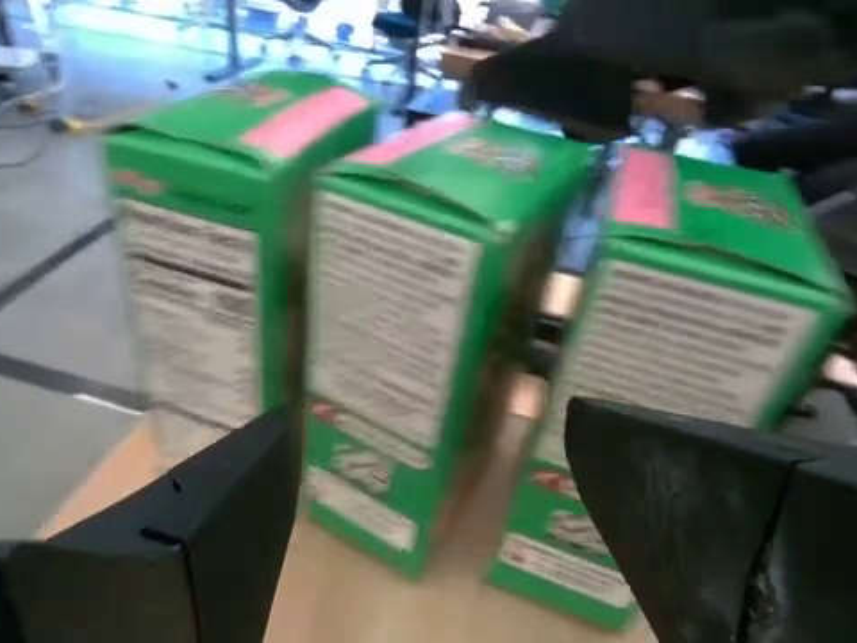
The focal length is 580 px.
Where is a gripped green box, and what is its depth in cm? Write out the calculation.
Pixel: (716, 304)
Edge pixels: (561, 358), (772, 426)
Size in the image = sqrt((772 - 561)^2 + (426 - 358)^2) = 222 px
Physical size ≈ 4.3 cm
Distance = focal length * physical size / size in the image = 580 * 4.3 / 222 = 11.2 cm
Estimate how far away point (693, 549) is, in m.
0.068
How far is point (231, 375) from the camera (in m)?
0.152
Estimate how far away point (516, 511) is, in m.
0.155
